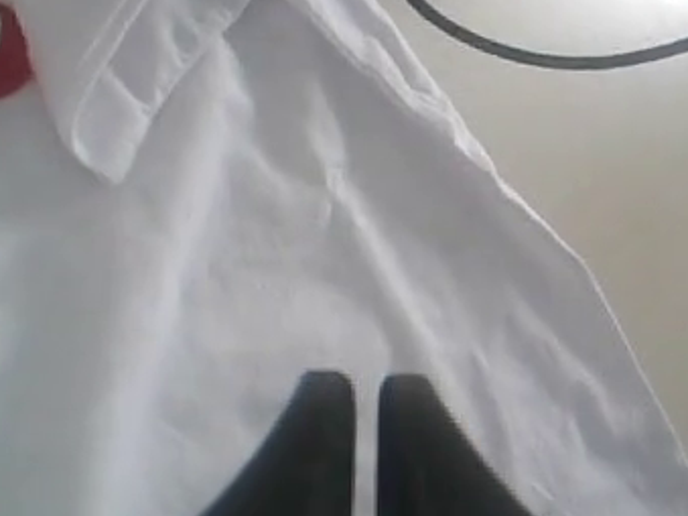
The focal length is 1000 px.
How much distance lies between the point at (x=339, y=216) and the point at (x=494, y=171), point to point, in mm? 95 mm.
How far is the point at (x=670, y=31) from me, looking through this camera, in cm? 57.4 cm.
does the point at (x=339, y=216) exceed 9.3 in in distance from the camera Yes.
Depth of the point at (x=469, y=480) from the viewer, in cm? 8.8 cm.
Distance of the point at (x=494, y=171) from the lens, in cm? 44.3 cm.
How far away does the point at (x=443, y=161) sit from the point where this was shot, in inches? 16.5 in.
